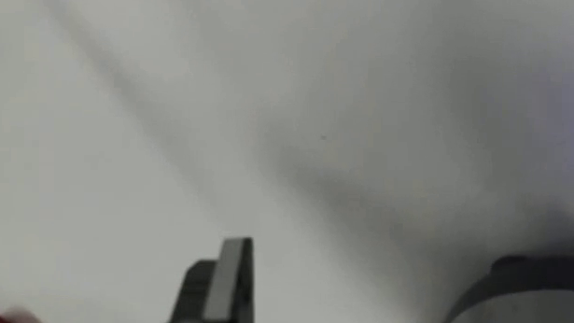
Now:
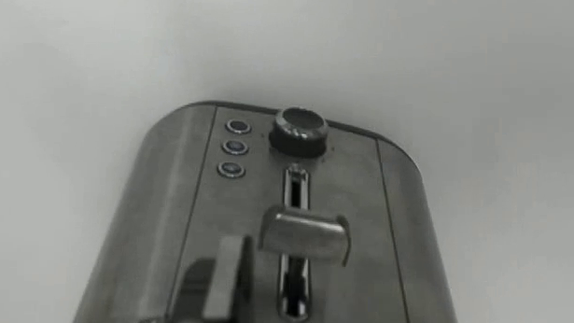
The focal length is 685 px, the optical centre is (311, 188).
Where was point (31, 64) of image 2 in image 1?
[266, 195]
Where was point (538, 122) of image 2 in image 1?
out of view
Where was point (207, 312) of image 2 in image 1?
on the gripper
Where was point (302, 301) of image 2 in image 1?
out of view
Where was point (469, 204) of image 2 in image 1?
out of view
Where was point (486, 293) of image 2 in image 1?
out of view
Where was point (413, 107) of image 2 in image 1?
out of view
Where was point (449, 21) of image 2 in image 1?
out of view
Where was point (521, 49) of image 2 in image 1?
out of view
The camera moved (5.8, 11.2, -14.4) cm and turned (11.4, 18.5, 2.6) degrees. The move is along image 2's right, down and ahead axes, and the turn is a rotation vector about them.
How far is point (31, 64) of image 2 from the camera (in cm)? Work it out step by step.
Same point in image 1: (266, 195)
Lens distortion: small
Corrected for the turn = (266, 195) rotated by (-11.4, -18.5, -2.6) degrees = (30, 348)
Shift in y = 348 - 64 = 284 px
Pixels from centre = 348 - 188 = 160 px
Depth = (focal length · move down - pixels from centre · move ahead) / shift = (685 · 11.2 - 160 · (-14.4)) / 284 = (7672 - (-2304)) / 284 = 9976 / 284 = 35.1 cm
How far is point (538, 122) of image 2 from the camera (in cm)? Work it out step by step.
Same point in image 1: out of view, so can't triangulate
Estimated depth ≈ 36.3 cm
